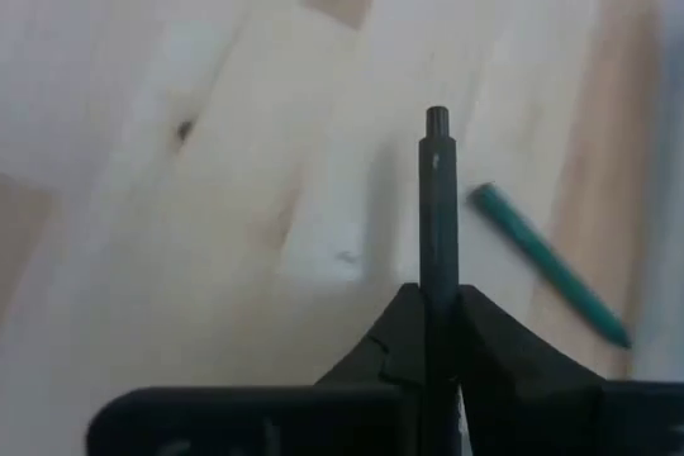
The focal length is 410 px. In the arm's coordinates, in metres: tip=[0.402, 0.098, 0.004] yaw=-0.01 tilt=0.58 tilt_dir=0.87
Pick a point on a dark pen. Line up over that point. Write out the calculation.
Dark pen: at (435, 190)
Going straight down, the gripper lands at: (408, 295)
Offset right in the picture ≈ -0.004 m
Offset up in the picture ≈ 0.028 m
Picture right, in the arm's axes = (cos(yaw), sin(yaw)) = (cos(-0.01), sin(-0.01)) = (1.000, -0.010)
Picture up, in the arm's axes = (-sin(yaw), cos(yaw)) = (0.010, 1.000)
Move = offset right × picture right + offset up × picture up = -0.004 × (1.000, -0.010) + 0.028 × (0.010, 1.000) = (-0.004, 0.028) m
Goal = tip + move = (0.402, 0.098) + (-0.004, 0.028) = (0.398, 0.126) m
Length of the move = √((-0.004)² + 0.028²) = 0.028 m
Lined up before moving (within 0.02 m)? 0.028 ≥ 0.02, so no
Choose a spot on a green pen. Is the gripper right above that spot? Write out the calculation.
Green pen: at (546, 264)
Going straight down, the gripper lands at: (408, 295)
Offset right in the picture ≈ 0.050 m
Offset up in the picture ≈ 0.009 m
Picture right, in the arm's axes = (cos(yaw), sin(yaw)) = (cos(-0.01), sin(-0.01)) = (1.000, -0.010)
Picture up, in the arm's axes = (-sin(yaw), cos(yaw)) = (0.010, 1.000)
Move = offset right × picture right + offset up × picture up = 0.050 × (1.000, -0.010) + 0.009 × (0.010, 1.000) = (0.050, 0.008) m
Goal = tip + move = (0.402, 0.098) + (0.050, 0.008) = (0.452, 0.106) m
Length of the move = √(0.050² + 0.008²) = 0.051 m
Lined up (within 0.02 m)? 0.051 ≥ 0.02, so no
